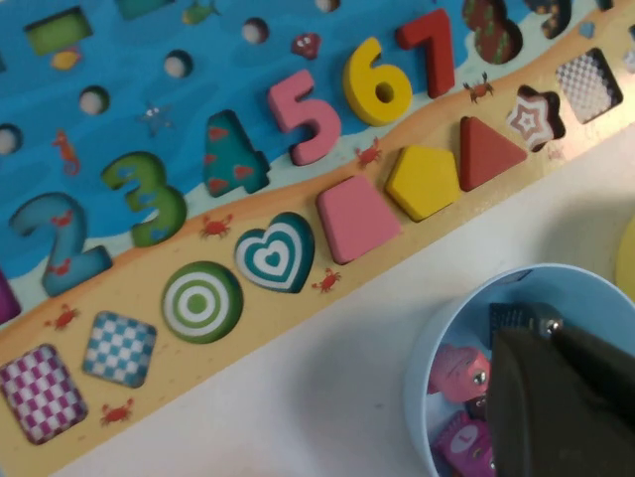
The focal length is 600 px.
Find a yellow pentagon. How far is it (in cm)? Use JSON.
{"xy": [422, 184], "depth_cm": 28.2}
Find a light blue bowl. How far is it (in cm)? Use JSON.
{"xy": [589, 302], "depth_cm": 28.1}
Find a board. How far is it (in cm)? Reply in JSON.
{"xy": [216, 164], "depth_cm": 26.6}
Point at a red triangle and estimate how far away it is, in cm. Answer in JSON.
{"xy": [488, 153], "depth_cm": 29.7}
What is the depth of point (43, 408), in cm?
23.9
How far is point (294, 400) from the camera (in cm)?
26.7
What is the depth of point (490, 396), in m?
0.119
